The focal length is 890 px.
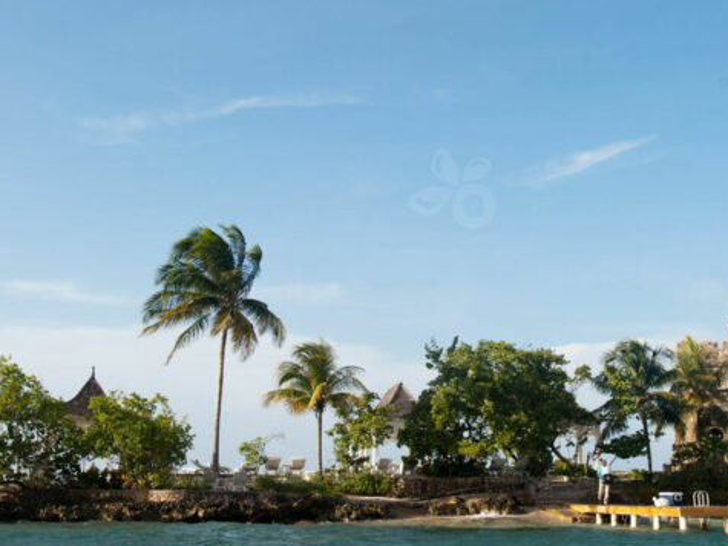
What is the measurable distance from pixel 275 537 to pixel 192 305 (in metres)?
15.9

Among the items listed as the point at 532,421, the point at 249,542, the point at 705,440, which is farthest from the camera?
the point at 705,440

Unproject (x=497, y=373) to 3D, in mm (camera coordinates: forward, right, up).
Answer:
(40769, 6181, -4604)

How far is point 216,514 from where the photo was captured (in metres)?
38.6

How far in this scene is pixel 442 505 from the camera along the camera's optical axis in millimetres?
39961

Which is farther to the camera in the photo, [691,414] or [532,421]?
[691,414]

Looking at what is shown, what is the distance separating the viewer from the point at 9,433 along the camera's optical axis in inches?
1550

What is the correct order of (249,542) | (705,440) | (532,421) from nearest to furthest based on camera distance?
(249,542)
(532,421)
(705,440)

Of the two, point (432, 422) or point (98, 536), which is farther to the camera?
point (432, 422)

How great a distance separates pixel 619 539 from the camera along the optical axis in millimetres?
30346

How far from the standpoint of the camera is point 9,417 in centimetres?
3921

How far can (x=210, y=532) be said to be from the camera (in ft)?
110

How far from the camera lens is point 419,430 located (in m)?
42.2

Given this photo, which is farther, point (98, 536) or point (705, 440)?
point (705, 440)

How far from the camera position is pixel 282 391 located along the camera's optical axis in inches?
1910

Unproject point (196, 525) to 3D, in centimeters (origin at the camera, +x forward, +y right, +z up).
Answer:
(3734, -650, -998)

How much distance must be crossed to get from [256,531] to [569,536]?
11476 mm

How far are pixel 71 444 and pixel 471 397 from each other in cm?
1741

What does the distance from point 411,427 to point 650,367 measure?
13.8m

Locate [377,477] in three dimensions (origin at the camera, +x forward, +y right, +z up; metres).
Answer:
(42.87, 0.78, -9.57)

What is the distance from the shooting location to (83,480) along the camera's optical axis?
40.8 metres

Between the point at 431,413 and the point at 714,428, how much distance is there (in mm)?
17125

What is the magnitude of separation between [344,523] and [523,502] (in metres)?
8.73
